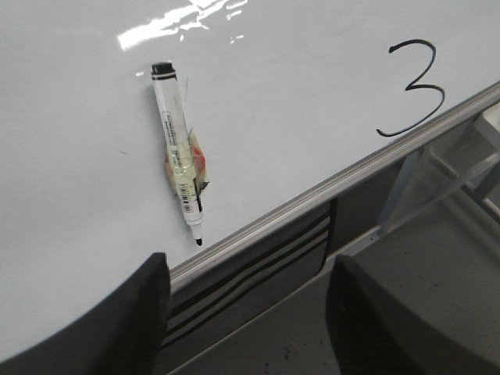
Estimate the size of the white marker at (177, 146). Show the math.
True span ≈ 13.7 cm
Edges: (160, 62), (198, 244)
Span in the image = √((198 - 160)² + (244 - 62)²) = 186 px
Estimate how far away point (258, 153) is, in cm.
31.1
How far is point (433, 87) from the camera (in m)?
0.36
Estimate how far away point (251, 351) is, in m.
1.06
